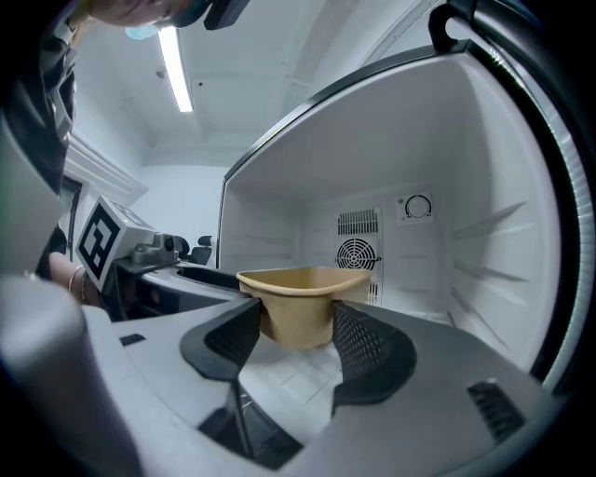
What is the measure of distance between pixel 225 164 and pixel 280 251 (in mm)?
2806

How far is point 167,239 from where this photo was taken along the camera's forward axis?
0.130 metres

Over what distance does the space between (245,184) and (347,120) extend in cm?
21.1

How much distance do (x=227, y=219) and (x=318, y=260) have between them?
0.231m

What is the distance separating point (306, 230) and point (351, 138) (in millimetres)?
268

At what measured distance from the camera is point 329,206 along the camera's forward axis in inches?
13.25

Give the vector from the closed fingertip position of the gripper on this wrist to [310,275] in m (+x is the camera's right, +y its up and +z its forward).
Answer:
(0.023, 0.001, 0.070)

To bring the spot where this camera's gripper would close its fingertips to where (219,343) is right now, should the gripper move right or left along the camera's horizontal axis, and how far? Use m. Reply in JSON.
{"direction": "left", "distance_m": 0.030}

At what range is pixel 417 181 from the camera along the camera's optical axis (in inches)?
7.53

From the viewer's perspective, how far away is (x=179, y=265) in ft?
0.456

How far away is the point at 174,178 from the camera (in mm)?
2041

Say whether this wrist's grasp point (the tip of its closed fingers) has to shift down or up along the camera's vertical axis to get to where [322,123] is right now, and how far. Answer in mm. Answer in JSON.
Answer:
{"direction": "up", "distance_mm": 166}

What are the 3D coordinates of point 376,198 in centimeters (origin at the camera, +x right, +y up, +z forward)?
(15.8, 7.3, 25.8)

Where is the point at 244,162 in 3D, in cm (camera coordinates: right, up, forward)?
(-8.8, 11.8, 20.7)

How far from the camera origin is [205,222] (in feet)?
7.149

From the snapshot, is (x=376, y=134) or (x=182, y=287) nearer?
(x=182, y=287)

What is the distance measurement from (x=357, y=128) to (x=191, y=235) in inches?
107.41

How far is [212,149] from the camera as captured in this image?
231.6cm

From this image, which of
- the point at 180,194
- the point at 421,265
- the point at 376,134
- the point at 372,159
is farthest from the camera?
the point at 180,194

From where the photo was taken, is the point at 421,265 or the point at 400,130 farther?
the point at 421,265

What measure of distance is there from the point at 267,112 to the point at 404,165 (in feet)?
9.628

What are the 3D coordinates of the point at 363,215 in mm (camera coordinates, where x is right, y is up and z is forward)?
(136, 40, 276)

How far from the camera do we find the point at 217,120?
6.837 feet

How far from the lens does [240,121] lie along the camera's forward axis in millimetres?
2235

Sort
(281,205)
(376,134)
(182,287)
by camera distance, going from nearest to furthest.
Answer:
(182,287)
(376,134)
(281,205)

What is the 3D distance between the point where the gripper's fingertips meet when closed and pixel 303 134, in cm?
16.8

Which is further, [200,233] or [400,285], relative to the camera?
[200,233]
